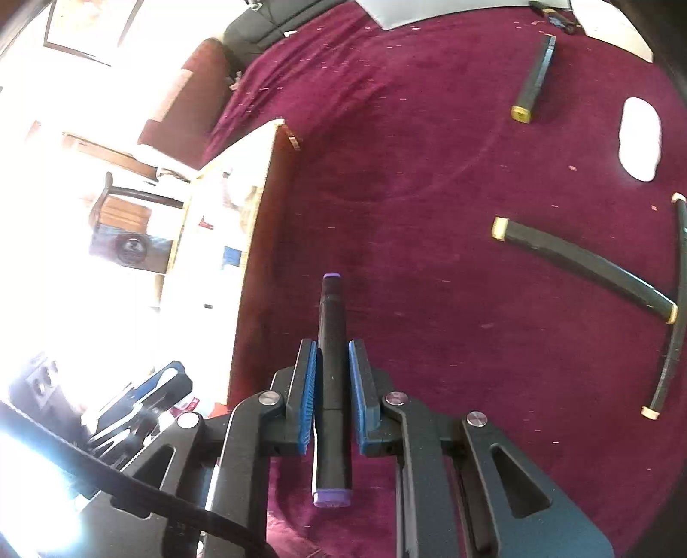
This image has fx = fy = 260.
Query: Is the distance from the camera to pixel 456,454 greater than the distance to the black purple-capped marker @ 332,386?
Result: No
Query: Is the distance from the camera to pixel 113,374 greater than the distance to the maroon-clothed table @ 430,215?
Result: Yes
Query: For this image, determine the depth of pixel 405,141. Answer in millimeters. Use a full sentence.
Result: The estimated depth of pixel 405,141 from the camera is 246mm.
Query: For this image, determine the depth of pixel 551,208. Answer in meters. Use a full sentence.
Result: The range from the camera to pixel 551,208 is 0.152m.
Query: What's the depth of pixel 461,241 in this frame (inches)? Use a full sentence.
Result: The distance from the camera to pixel 461,241 is 7.9in.
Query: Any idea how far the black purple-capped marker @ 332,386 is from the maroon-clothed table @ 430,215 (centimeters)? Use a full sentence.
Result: The actual distance between the black purple-capped marker @ 332,386 and the maroon-clothed table @ 430,215 is close to 18.0cm.
